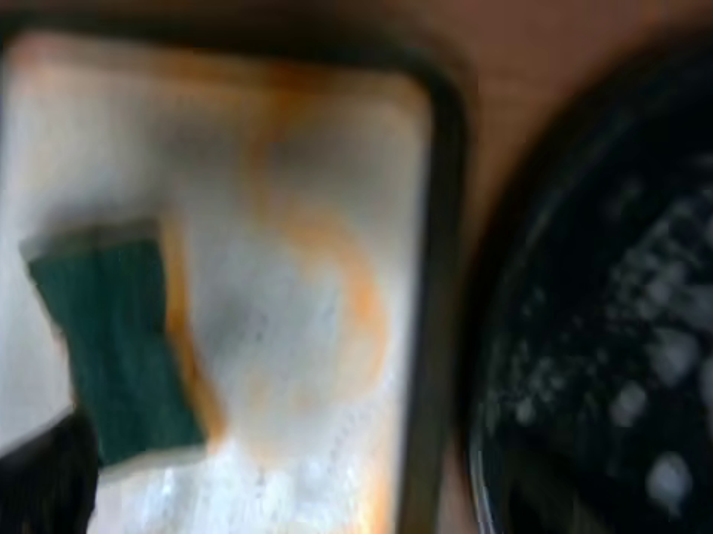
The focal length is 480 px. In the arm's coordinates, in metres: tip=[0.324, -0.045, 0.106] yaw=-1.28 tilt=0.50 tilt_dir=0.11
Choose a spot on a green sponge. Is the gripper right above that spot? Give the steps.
Green sponge: pixel (101, 282)
Where the gripper would land: (263, 356)
Offset right in the image ≈ -0.061 m
Offset up in the image ≈ 0.031 m
Image right, in the arm's axes = (cos(yaw), sin(yaw)) = (cos(-1.28), sin(-1.28)) = (0.287, -0.958)
Image up, in the arm's axes = (-sin(yaw), cos(yaw)) = (0.958, 0.287)
Move = offset right × image right + offset up × image up = -0.061 × (0.287, -0.958) + 0.031 × (0.958, 0.287) = (0.012, 0.067) m
Target = tip + move = (0.324, -0.045) + (0.012, 0.067) = (0.336, 0.022) m
Length of the move = √(0.012² + 0.067²) = 0.068 m
Lined up (within 0.02 m)? 0.068 ≥ 0.02, so no
